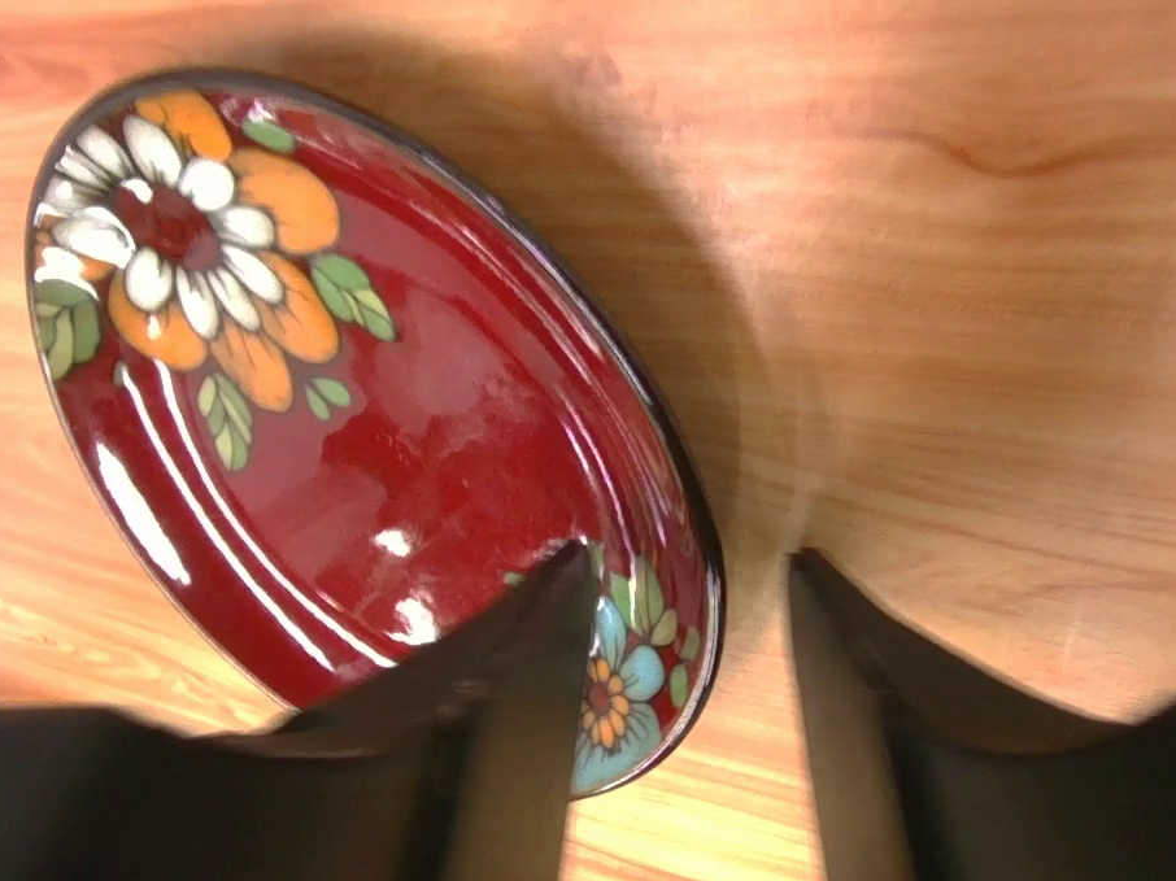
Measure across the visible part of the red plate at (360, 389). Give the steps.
Physical size ≈ 15.2 cm
Edges: (64, 132), (676, 744)
Apparent size = sqrt((676 - 64)^2 + (744 - 132)^2) = 865 px
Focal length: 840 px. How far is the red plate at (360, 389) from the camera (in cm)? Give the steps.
Depth = focal length * physical size / apparent size = 840 * 15.2 / 865 = 14.8 cm
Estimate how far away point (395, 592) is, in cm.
18.7
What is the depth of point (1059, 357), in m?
0.117
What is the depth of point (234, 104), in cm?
12.8
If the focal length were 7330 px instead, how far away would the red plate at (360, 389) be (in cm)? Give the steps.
Depth = focal length * physical size / apparent size = 7330 * 15.2 / 865 = 128.8 cm
